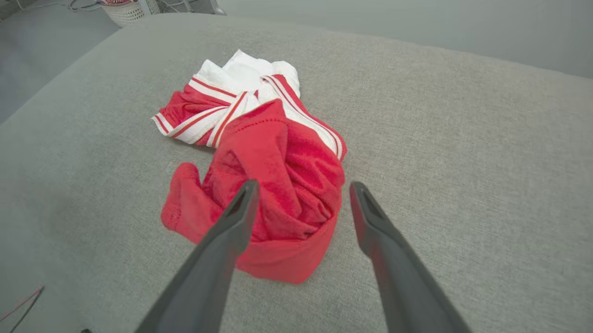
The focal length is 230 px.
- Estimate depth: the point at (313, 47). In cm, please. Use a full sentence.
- Seen from the camera, the point at (313, 47) lies at a depth of 34.0 centimetres.
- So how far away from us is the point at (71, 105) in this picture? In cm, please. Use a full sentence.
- The point at (71, 105) sits 33.6 centimetres from the camera.
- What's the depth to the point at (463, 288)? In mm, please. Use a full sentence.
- In camera coordinates, the point at (463, 288) has a depth of 165 millimetres.
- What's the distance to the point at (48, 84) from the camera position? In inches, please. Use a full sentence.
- Relative to the camera, the point at (48, 84) sits at a depth of 15.3 inches.
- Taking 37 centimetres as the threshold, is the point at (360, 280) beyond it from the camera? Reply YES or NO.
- NO
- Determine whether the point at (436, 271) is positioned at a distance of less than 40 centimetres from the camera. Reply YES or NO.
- YES
